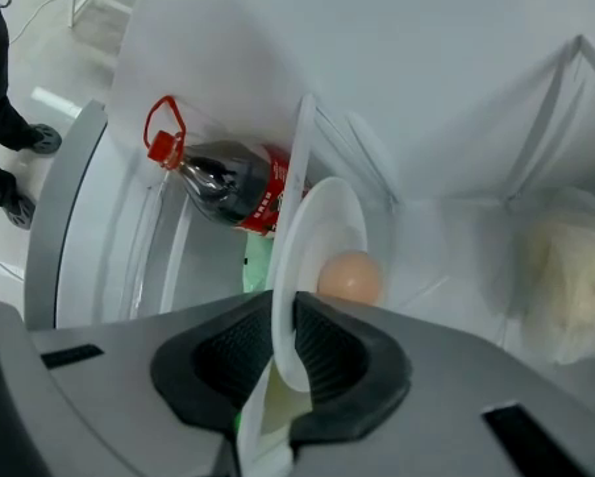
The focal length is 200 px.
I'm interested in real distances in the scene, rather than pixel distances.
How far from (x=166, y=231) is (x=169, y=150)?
12.2 cm

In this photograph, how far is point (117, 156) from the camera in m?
0.243

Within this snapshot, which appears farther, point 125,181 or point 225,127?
point 125,181

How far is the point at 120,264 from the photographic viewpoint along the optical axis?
0.902 feet

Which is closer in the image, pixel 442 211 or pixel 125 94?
pixel 125 94

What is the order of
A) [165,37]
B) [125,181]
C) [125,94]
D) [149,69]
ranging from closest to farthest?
[165,37] < [149,69] < [125,94] < [125,181]

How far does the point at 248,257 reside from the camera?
0.292 metres

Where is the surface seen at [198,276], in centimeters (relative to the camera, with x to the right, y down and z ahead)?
(-13.0, 5.3, 25.0)

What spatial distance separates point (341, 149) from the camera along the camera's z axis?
0.199m

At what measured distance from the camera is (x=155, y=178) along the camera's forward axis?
0.952 feet

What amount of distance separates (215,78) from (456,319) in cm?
44.2

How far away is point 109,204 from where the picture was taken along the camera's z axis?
0.819 feet

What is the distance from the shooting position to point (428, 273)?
309 mm

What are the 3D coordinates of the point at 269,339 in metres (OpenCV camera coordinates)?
(-0.015, 0.056, 0.108)

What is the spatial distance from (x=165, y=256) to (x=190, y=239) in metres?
0.040

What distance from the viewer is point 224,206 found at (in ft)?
0.628

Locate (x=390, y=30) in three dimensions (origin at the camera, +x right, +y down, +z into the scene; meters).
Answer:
(0.055, -0.113, 0.069)

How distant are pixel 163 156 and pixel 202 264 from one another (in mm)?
149

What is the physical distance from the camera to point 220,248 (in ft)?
0.887

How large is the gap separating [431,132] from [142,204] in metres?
0.422

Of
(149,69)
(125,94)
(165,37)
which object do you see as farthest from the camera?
(125,94)

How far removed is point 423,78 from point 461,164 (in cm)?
13.7

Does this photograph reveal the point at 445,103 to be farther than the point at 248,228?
No
